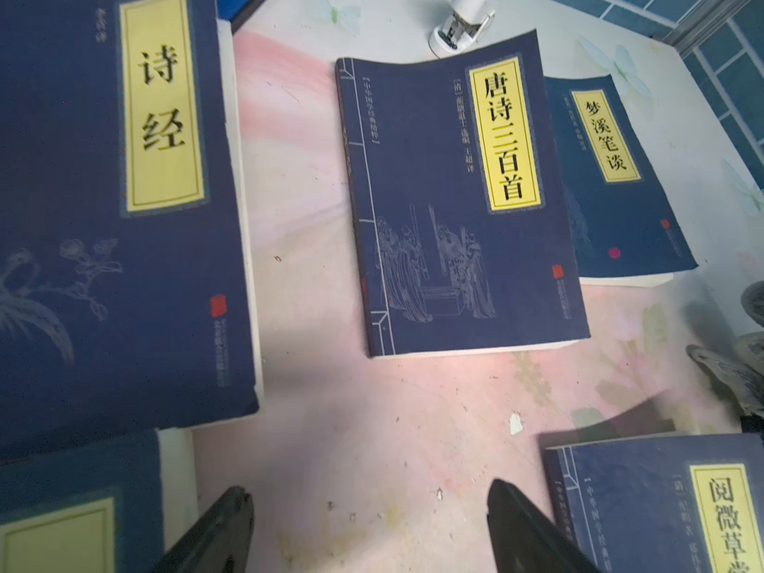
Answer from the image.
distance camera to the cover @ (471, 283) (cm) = 18
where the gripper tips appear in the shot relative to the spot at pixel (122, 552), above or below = above
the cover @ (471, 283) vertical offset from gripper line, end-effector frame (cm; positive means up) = 2
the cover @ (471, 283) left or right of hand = right
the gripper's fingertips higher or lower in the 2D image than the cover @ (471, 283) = lower
